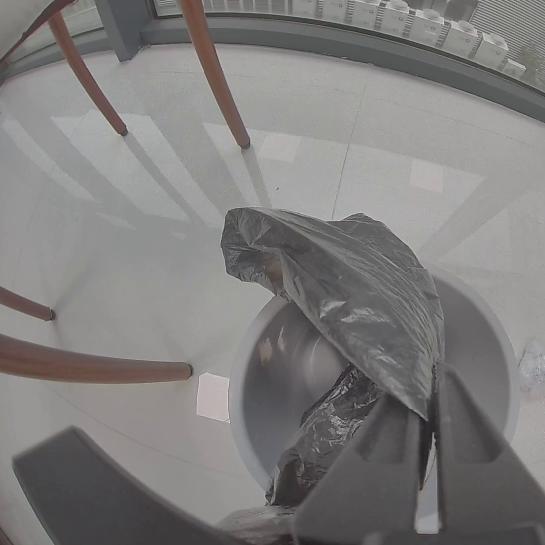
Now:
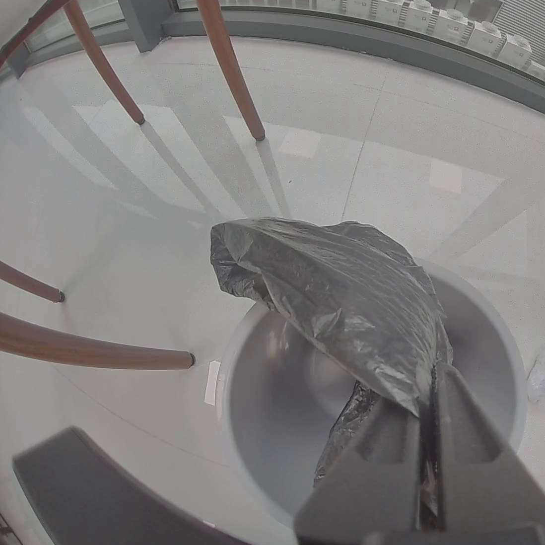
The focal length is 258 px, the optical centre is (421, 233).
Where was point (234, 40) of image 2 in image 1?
[216, 47]
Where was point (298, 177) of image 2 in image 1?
[283, 184]
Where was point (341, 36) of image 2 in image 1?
[319, 41]
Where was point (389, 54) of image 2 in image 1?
[368, 57]
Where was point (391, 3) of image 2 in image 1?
[368, 4]
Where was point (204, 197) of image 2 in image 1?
[189, 208]
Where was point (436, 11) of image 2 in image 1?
[413, 11]
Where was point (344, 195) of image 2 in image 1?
[329, 200]
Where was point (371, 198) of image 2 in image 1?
[356, 201]
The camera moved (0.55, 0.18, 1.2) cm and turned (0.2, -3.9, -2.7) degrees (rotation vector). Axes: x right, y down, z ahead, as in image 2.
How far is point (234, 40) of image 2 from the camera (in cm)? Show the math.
In image 1: (216, 47)
Lens distortion: too large to triangulate
Depth ≈ 52.8 cm
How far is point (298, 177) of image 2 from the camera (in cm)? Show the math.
In image 1: (283, 184)
Lens distortion: too large to triangulate
Depth ≈ 44.3 cm
